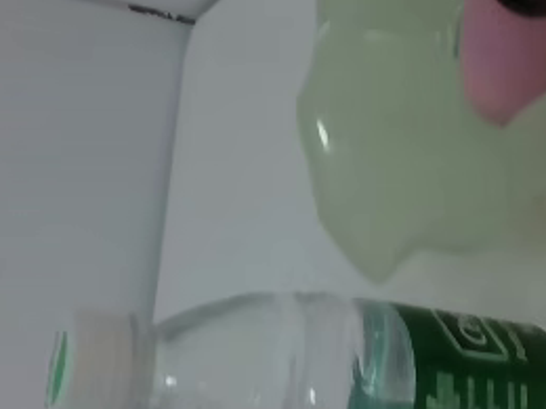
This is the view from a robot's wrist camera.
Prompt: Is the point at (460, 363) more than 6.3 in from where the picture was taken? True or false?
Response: true

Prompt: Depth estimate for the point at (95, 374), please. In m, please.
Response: 0.343 m

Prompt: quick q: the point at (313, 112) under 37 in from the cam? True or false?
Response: true

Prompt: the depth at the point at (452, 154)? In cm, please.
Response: 50.1 cm

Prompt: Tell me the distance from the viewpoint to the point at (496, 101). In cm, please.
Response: 42.2 cm

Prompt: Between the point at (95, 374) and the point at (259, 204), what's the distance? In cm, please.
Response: 41.1 cm

